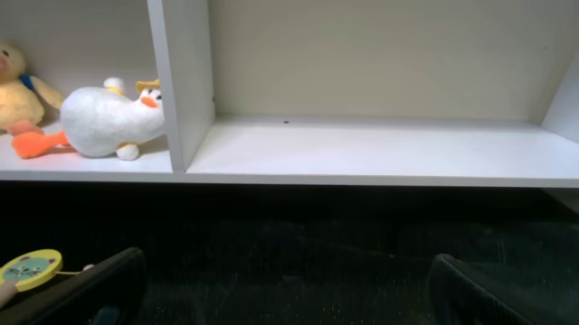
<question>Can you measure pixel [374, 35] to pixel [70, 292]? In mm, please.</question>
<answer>461 mm</answer>
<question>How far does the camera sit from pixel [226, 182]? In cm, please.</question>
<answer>31.5 cm</answer>
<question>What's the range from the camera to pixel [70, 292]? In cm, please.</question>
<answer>6.9 cm</answer>
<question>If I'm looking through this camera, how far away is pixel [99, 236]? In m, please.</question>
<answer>0.362 m</answer>
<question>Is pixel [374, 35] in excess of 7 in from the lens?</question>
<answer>Yes</answer>
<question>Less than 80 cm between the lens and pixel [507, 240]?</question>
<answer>Yes</answer>
